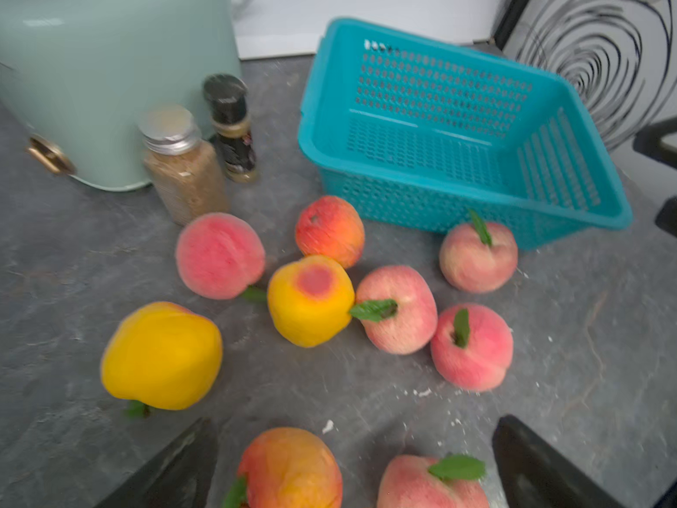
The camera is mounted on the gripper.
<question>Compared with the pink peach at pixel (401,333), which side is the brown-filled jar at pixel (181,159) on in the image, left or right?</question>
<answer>left</answer>
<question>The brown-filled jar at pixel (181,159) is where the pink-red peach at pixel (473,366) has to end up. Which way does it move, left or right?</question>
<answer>left</answer>
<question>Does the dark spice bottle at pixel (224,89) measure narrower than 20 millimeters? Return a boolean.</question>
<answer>false</answer>
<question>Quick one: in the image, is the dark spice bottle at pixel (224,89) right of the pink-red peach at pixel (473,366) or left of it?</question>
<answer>left</answer>
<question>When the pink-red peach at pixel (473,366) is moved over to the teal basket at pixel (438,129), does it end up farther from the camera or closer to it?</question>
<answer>farther</answer>
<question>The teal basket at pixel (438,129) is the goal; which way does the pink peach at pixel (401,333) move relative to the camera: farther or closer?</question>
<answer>farther</answer>
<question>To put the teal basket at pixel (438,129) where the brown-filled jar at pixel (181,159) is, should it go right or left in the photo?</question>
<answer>left</answer>
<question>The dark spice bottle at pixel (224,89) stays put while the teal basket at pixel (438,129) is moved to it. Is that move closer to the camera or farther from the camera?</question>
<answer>closer</answer>
